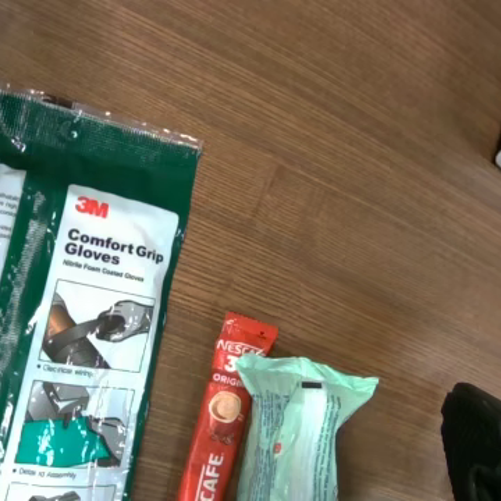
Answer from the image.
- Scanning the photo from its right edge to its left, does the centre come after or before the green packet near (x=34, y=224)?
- Before.
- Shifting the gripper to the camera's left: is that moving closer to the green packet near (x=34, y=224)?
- Yes.
